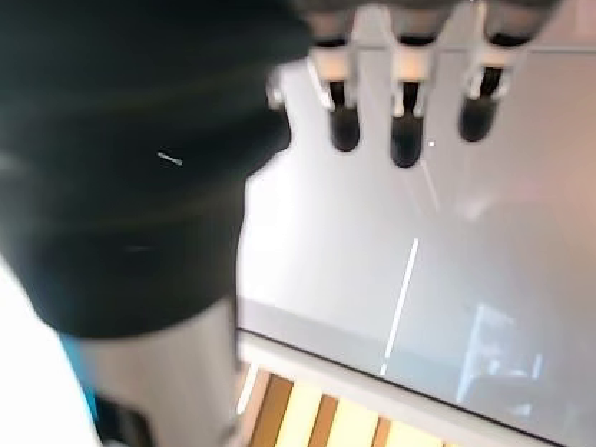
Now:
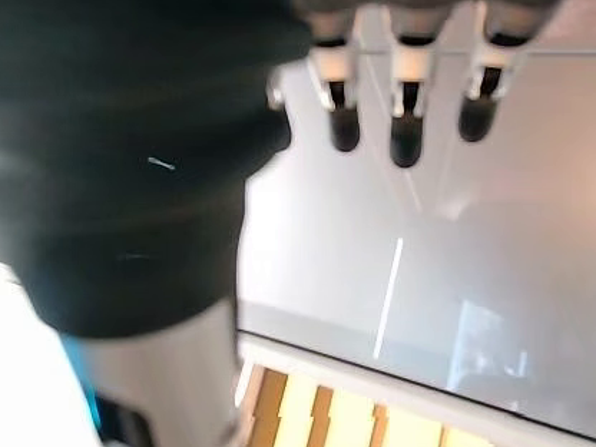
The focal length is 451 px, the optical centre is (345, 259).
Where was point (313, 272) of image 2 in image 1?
[320, 272]
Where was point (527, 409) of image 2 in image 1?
[536, 426]
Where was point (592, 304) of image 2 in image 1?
out of view
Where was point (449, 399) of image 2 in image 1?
[455, 411]
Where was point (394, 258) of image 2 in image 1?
[404, 261]
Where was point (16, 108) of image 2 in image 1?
on the gripper
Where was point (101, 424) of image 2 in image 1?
on the gripper
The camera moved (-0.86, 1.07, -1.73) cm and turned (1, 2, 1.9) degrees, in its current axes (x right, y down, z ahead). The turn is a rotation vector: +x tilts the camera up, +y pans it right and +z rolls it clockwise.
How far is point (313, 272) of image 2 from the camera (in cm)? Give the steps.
In image 1: (320, 272)
Lens distortion: small
Corrected for the turn = (320, 272) rotated by (-1, -2, -1.9) degrees = (305, 281)
Shift in y = 281 − 272 = 9 px, too small to triangulate
Estimated depth ≈ 57.4 cm
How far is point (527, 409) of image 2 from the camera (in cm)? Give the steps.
In image 1: (536, 426)
Lens distortion: small
Corrected for the turn = (536, 426) rotated by (-1, -2, -1.9) degrees = (524, 426)
Shift in y = 426 − 409 = 17 px
Pixels from centre = 426 − 259 = 167 px
Depth = (focal length × move down − pixels from centre × move ahead) ÷ shift = (451 × 1.07 − 167 × (-1.73)) ÷ 17 = (482.57 − (-288.91)) ÷ 17 = 771.48 ÷ 17 = 45.4 cm
